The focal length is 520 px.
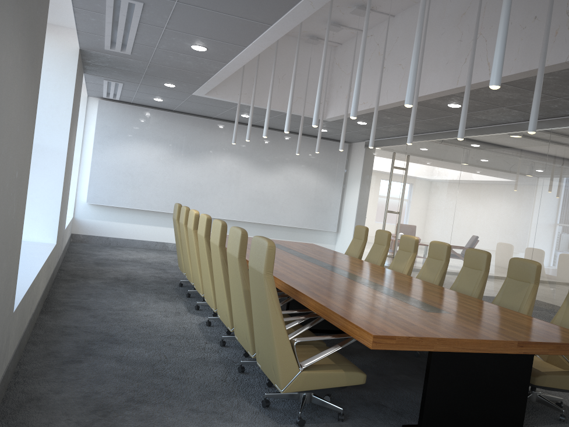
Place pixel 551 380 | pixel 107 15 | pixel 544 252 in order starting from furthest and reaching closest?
pixel 544 252 > pixel 107 15 > pixel 551 380

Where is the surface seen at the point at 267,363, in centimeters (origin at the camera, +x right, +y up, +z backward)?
(-14, -120, -413)

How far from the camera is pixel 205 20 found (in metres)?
5.52

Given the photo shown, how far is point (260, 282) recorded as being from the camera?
4.00 m

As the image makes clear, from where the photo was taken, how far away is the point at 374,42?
9.22 m

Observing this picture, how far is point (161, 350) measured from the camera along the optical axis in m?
5.33

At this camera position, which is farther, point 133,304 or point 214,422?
point 133,304

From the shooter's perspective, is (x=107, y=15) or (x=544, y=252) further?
(x=544, y=252)

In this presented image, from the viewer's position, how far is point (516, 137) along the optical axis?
8725mm

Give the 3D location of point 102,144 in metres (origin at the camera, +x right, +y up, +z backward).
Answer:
(-4.32, 1.65, -12.24)

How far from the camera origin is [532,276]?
19.2 ft

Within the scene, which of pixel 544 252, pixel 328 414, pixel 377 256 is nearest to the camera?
pixel 328 414

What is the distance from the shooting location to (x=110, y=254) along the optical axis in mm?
11191

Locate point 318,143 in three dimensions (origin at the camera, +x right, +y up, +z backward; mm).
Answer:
(616, 1275, -9433)

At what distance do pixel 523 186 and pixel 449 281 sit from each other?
2393 millimetres

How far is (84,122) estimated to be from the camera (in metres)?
12.3

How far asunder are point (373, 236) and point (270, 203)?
2.87 meters

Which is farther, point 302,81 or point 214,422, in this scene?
point 302,81

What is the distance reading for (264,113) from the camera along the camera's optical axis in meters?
11.3

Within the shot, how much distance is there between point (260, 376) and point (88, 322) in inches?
90.0

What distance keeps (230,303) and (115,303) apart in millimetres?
2395

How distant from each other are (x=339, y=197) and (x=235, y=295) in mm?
9803

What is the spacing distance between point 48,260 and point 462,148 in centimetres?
753
